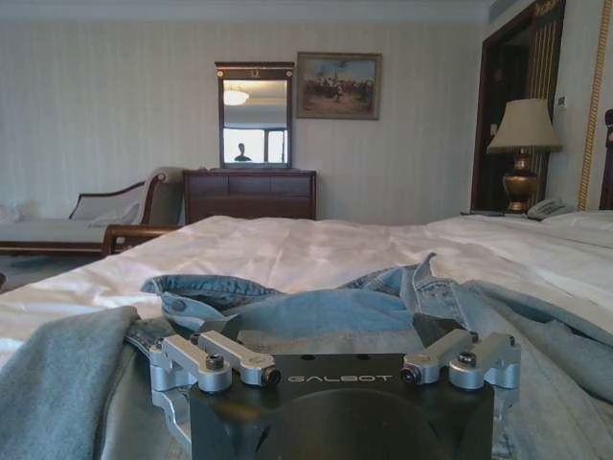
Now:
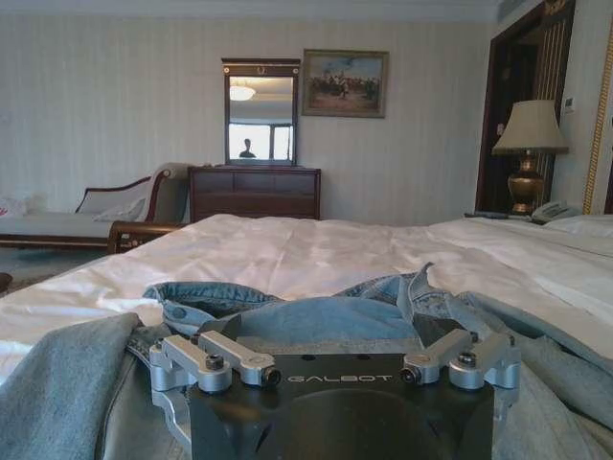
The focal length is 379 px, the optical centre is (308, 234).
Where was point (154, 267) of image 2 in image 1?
[151, 266]
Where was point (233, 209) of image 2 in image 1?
[228, 212]
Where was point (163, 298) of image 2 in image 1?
[162, 291]
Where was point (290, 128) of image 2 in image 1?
[284, 132]
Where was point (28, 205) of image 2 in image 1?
[20, 212]
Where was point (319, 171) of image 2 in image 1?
[314, 173]
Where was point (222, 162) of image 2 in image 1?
[217, 166]
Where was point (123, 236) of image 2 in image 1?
[117, 240]
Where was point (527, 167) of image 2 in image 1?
[521, 165]
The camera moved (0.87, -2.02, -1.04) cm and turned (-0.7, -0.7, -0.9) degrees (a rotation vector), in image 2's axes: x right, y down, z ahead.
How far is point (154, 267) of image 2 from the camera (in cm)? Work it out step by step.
In image 1: (151, 266)
Lens distortion: small
Corrected for the turn = (151, 266) rotated by (0.7, 0.7, 0.9) degrees = (156, 259)
Shift in y = 259 - 267 = -8 px, too small to triangulate
Estimated depth ≈ 85.7 cm
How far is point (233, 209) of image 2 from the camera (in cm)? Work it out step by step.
In image 1: (228, 212)
Lens distortion: small
Corrected for the turn = (228, 212) rotated by (0.7, 0.7, 0.9) degrees = (233, 206)
Shift in y = 206 - 209 = -3 px, too small to triangulate
Estimated depth ≈ 334.0 cm
